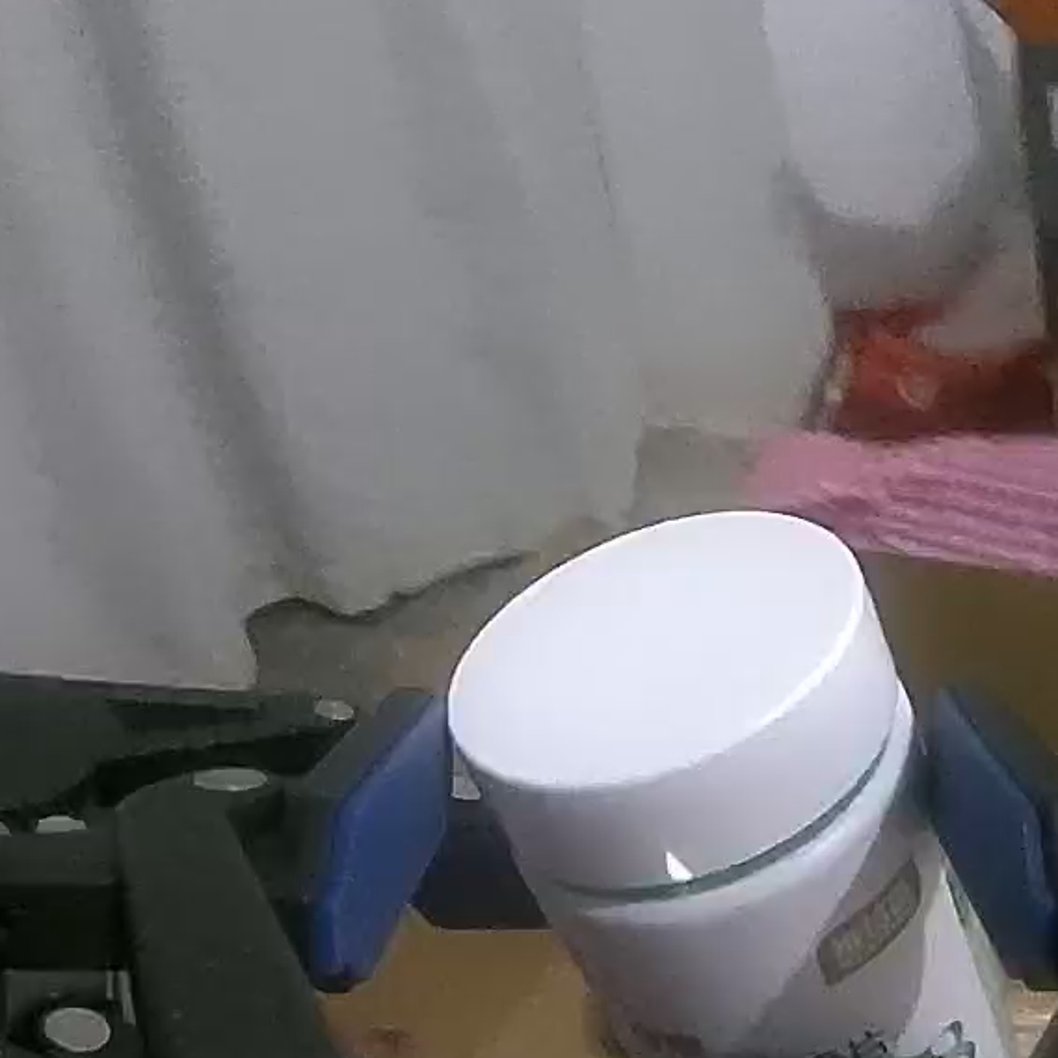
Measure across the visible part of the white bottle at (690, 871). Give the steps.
Real span ≈ 3.6 cm
Edges: (551, 922), (913, 791)
Span in pixels = √((913 − 551)² + (922 − 791)²) = 385 px
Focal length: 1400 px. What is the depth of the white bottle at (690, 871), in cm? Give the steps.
Depth = focal length × real span / span in pixels = 1400 × 3.6 / 385 = 13.1 cm
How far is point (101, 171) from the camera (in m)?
1.152
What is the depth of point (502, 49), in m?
1.393
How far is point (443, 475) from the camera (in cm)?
143.9
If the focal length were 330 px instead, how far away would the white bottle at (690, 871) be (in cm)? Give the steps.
Depth = focal length × real span / span in pixels = 330 × 3.6 / 385 = 3.1 cm
